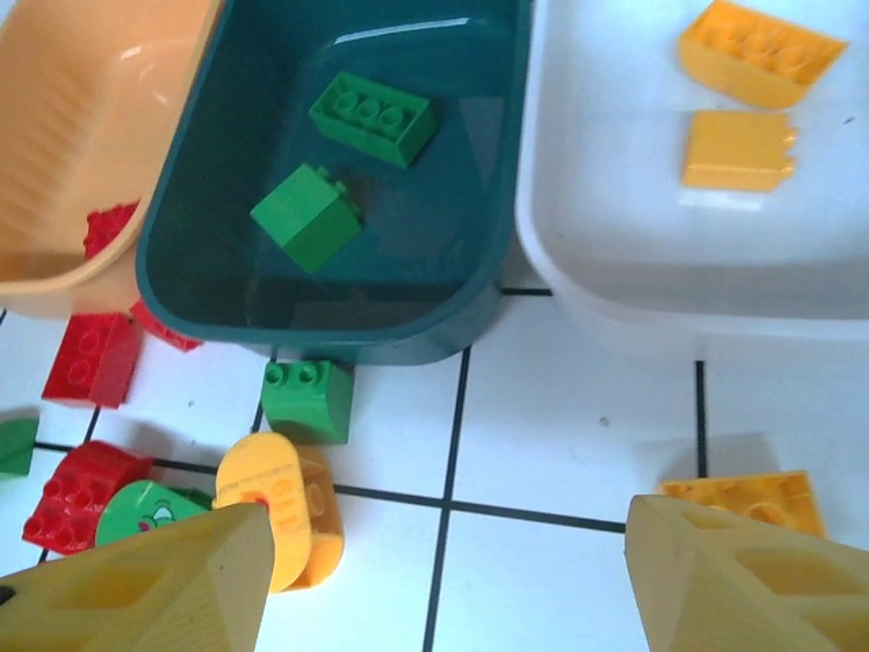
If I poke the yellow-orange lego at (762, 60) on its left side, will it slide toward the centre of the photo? no
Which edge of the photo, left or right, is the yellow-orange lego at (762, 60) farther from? left
